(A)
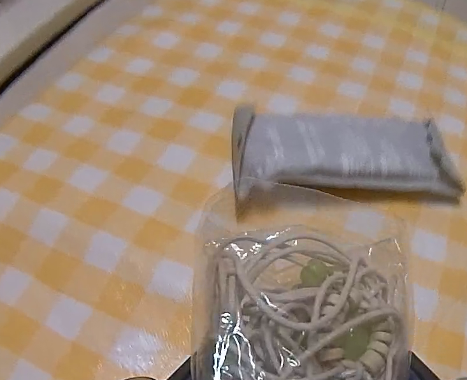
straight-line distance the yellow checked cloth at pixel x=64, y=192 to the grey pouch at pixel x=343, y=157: 164 mm
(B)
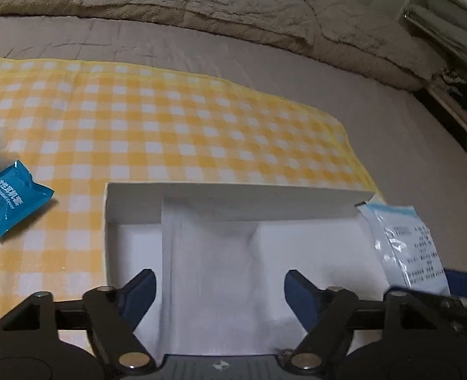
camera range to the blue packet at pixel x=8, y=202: 189 mm
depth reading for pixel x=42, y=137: 270 mm
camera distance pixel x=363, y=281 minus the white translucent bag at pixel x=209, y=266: 56 mm
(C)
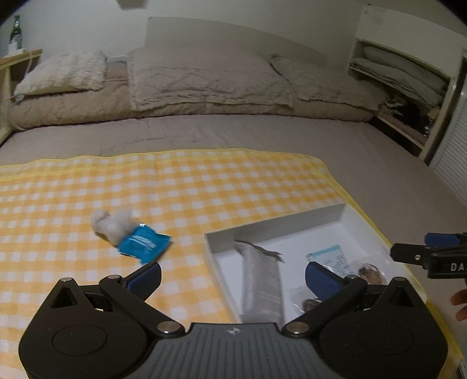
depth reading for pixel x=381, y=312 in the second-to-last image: 85 mm
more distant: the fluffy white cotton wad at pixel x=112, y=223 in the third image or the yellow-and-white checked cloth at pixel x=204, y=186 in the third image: the yellow-and-white checked cloth
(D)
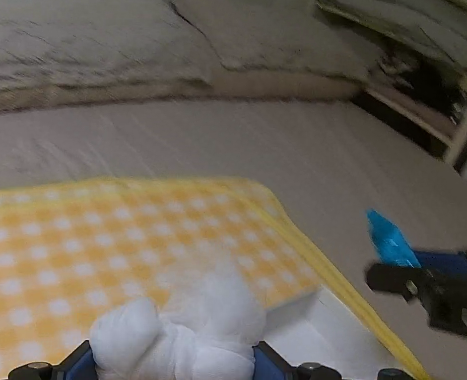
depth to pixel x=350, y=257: 554 mm
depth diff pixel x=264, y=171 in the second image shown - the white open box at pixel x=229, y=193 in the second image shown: 114 mm
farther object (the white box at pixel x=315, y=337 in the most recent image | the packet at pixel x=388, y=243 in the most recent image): the white box
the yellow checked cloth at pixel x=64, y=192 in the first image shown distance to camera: 271 mm
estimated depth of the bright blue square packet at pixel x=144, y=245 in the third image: 299 mm
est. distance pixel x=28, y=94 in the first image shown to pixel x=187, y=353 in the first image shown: 245 mm
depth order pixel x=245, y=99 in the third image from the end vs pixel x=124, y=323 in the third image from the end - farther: pixel x=245, y=99 in the third image from the end
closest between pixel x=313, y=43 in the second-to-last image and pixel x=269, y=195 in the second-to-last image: pixel x=269, y=195 in the second-to-last image
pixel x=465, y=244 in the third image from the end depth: 479 mm
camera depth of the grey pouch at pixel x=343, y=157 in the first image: 266 mm
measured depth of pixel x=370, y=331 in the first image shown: 121 mm
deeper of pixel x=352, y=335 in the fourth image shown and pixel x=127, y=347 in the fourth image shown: pixel x=352, y=335 in the fourth image shown
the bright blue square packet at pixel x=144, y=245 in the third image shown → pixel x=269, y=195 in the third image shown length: 282 mm
